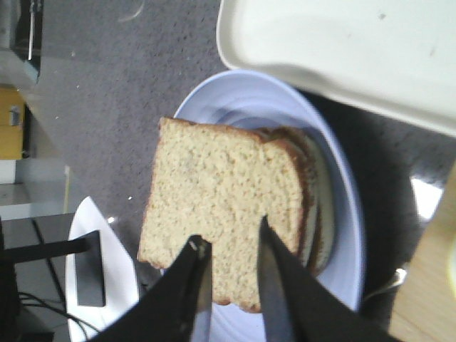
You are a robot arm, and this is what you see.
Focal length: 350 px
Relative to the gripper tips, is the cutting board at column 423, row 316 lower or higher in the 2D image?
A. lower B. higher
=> A
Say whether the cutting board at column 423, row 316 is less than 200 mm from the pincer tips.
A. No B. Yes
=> B
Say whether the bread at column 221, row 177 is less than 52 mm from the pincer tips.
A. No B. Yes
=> A
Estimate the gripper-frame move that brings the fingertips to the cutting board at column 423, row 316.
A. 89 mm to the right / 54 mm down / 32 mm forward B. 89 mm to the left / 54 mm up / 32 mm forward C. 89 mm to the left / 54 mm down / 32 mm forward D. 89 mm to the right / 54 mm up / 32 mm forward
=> A
